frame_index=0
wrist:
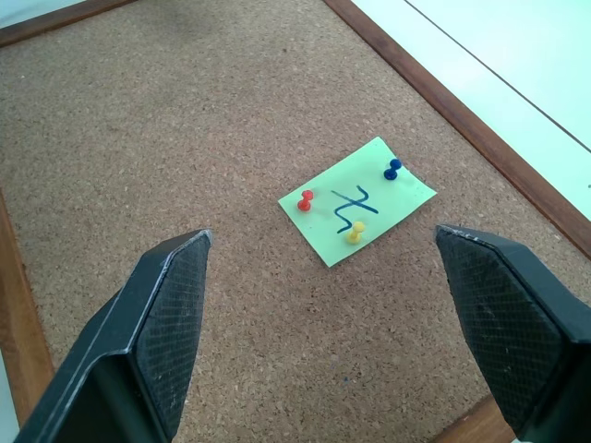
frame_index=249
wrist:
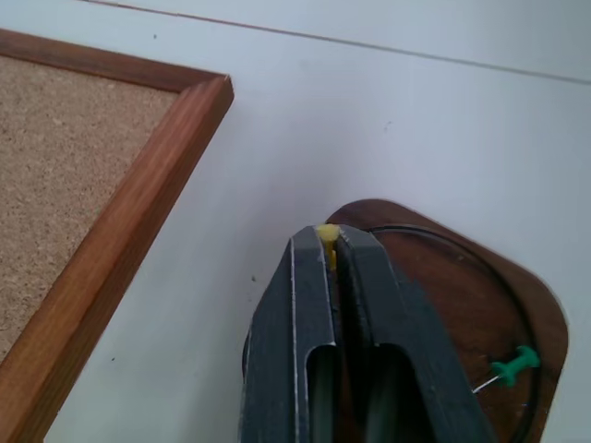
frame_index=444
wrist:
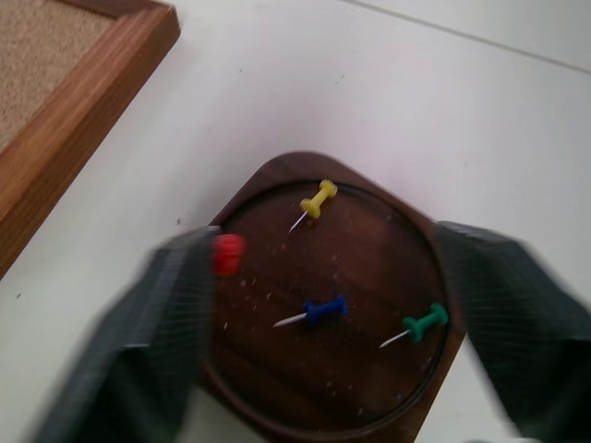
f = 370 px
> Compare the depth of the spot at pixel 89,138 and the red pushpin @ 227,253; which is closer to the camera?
red pushpin @ 227,253
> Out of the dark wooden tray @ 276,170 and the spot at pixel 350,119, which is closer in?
dark wooden tray @ 276,170
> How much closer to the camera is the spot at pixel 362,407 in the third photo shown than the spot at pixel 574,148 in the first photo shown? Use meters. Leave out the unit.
0.119
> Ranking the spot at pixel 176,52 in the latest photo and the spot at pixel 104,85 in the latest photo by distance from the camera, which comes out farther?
spot at pixel 176,52 in the latest photo
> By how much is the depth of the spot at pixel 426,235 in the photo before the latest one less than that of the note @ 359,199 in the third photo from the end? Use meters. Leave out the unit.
0.066
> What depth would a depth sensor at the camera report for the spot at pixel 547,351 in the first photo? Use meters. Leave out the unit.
0.061
